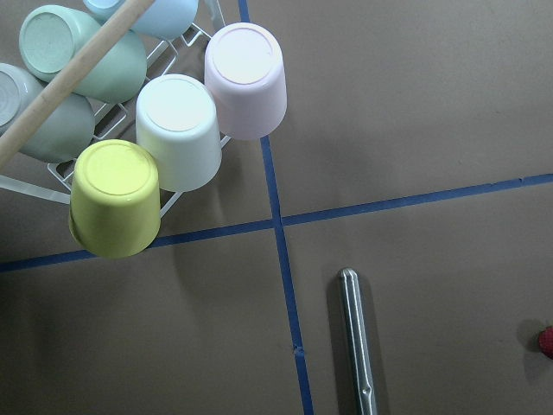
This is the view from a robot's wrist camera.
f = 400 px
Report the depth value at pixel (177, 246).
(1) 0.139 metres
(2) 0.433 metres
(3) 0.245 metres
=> 2
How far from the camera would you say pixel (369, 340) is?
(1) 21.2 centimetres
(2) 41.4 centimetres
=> 2
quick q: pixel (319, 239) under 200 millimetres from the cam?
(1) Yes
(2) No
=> 2
